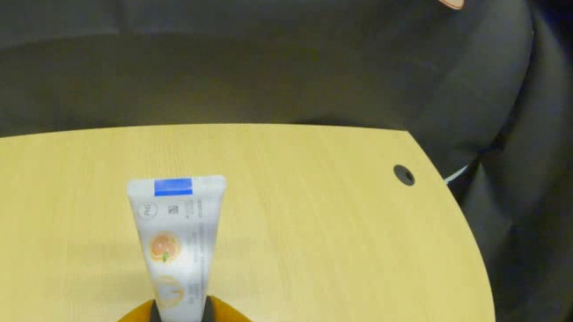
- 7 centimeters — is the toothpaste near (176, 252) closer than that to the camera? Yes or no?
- no
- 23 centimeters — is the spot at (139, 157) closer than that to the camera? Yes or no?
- no
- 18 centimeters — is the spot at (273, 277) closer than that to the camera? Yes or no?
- no
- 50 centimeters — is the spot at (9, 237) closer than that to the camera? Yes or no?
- yes
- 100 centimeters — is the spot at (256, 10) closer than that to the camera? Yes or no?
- yes
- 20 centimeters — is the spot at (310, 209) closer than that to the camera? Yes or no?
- no
